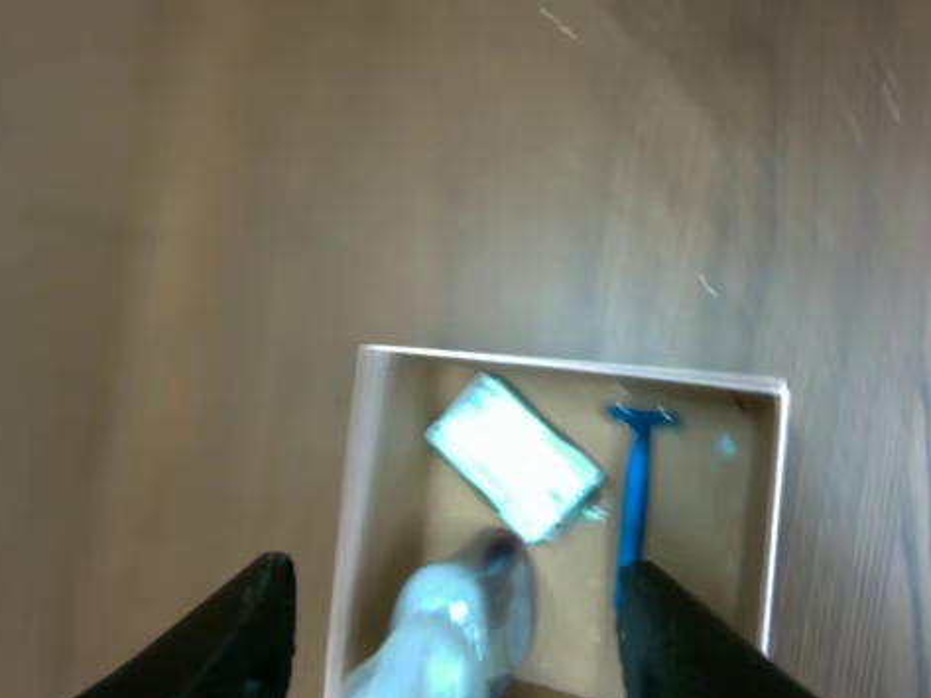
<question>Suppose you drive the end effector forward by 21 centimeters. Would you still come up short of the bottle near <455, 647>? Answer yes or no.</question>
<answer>no</answer>
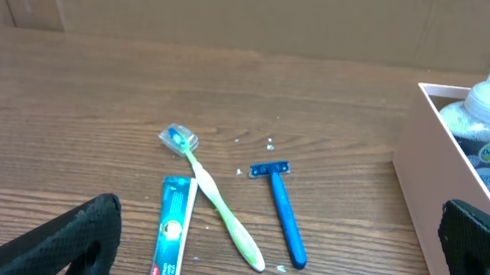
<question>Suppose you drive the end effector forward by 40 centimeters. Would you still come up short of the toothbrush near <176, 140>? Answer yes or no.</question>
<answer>no</answer>
